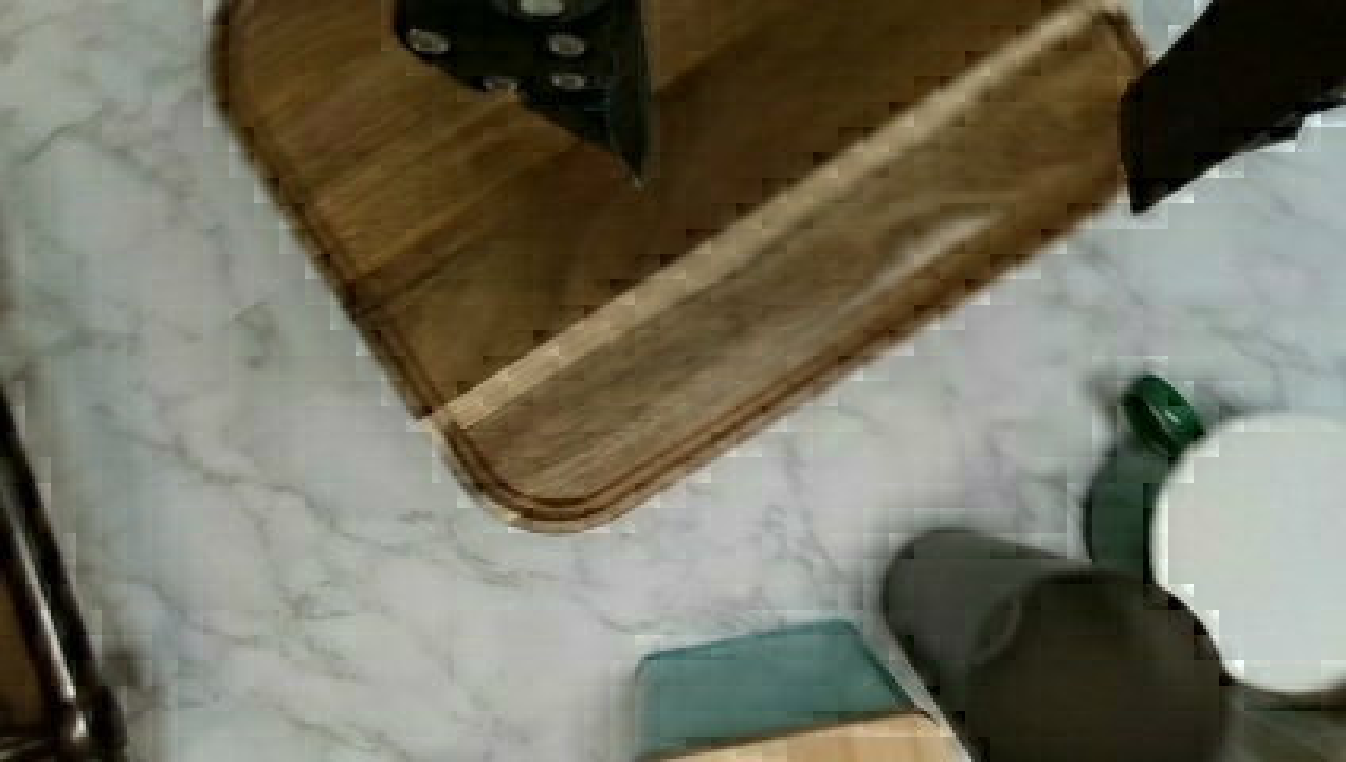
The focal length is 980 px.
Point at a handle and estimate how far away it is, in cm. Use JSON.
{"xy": [1160, 417], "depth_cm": 43.1}
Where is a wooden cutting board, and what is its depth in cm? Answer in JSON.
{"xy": [601, 322], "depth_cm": 47.2}
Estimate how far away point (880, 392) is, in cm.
48.6
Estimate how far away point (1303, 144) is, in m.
0.491
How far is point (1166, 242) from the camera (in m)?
0.489
